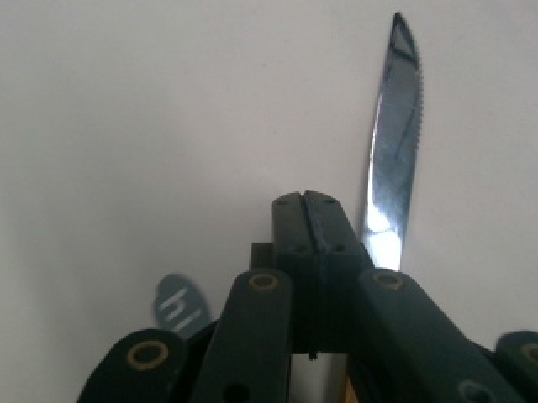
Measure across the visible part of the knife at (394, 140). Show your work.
Real size ≈ 1.5 cm
Edges: (373, 138), (418, 144)
Size in the image = √((418 − 373)² + (144 − 138)²) = 45 px
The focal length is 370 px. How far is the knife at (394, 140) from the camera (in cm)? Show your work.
Depth = focal length × real size ÷ size in the image = 370 × 1.5 ÷ 45 = 12.3 cm
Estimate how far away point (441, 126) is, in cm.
12.5
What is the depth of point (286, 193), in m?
0.125
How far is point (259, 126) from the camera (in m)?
0.130
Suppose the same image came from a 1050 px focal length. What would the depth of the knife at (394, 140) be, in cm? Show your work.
Depth = focal length × real size ÷ size in the image = 1050 × 1.5 ÷ 45 = 35.0 cm
